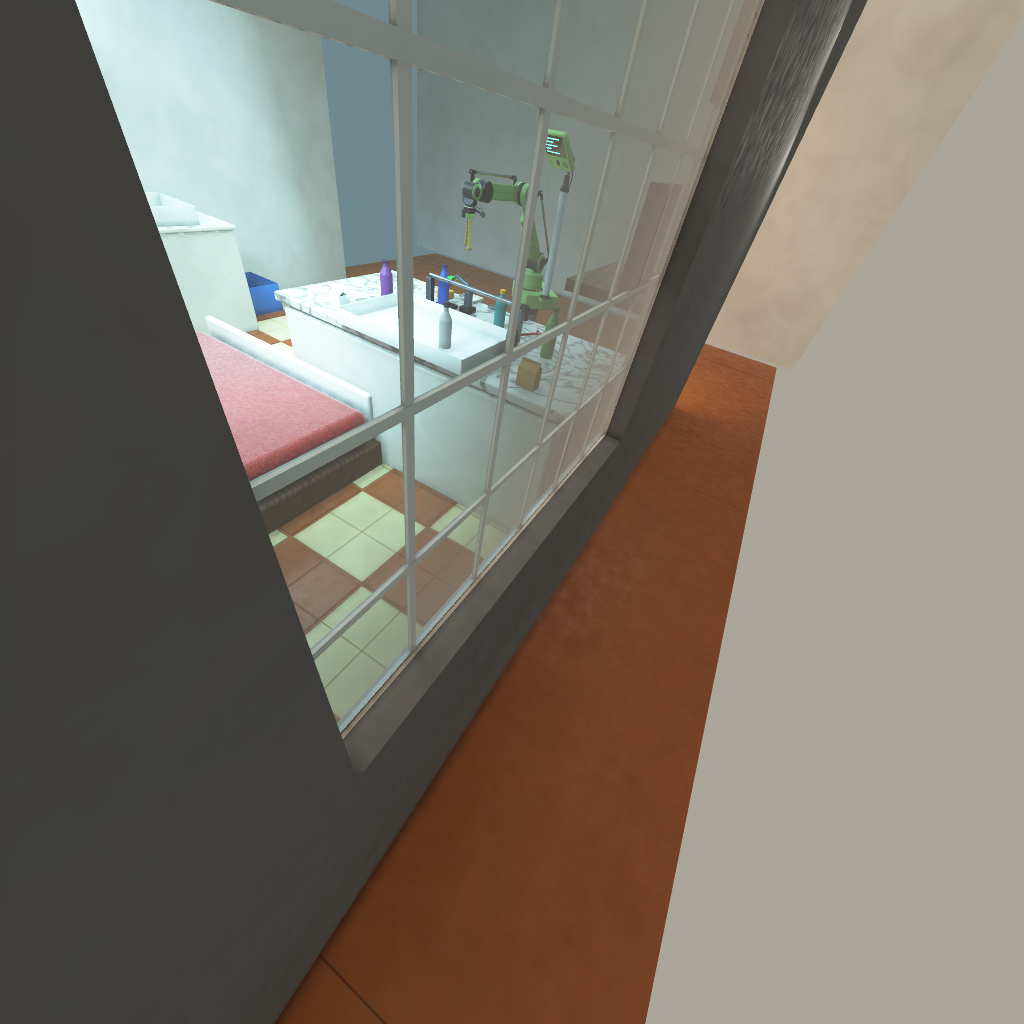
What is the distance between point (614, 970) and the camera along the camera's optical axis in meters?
1.185

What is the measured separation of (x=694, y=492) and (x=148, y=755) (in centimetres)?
318.3

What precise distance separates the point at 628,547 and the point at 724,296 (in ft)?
7.068

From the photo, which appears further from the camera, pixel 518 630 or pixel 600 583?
pixel 600 583

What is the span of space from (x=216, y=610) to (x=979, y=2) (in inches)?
267.56

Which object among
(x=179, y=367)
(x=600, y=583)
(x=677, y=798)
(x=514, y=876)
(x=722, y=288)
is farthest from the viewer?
(x=722, y=288)

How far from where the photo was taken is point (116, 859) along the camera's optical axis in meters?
0.306

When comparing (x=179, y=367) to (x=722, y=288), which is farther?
(x=722, y=288)

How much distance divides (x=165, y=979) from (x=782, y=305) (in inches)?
267.32

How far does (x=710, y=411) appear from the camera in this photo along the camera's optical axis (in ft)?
13.419

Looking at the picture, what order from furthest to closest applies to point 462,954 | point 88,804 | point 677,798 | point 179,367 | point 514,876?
1. point 677,798
2. point 514,876
3. point 462,954
4. point 88,804
5. point 179,367

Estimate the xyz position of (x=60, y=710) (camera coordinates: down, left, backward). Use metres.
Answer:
(0.108, 0.245, -0.220)

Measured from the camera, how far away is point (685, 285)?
1.341 meters

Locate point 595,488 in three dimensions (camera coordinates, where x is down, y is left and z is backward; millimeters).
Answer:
(-98, -348, -1694)

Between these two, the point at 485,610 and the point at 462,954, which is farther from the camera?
the point at 462,954

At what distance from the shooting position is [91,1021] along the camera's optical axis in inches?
14.54

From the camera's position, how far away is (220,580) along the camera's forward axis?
10.72 inches

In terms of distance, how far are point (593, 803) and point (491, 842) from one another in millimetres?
388

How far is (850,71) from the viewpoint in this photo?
3.940m

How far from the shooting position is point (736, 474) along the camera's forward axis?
3292 mm

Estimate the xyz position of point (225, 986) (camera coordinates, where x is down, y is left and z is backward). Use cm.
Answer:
(72.2, 43.6, -61.9)

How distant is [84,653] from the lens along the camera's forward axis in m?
0.218

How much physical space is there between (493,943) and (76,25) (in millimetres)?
1767
